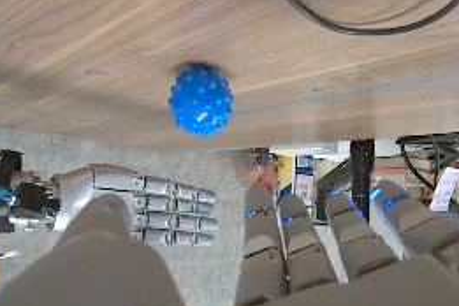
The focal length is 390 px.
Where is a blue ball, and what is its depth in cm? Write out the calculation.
Pixel: (203, 95)
Opposite edges: (174, 86), (229, 117)
Apparent span = sqrt((229 - 174)^2 + (117 - 86)^2) = 63 px
True span: about 5.7 cm
Distance from the camera = focal length * true span / apparent span = 390 * 5.7 / 63 = 35.3 cm
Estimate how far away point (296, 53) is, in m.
0.326
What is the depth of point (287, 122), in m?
0.590
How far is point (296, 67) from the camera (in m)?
0.359
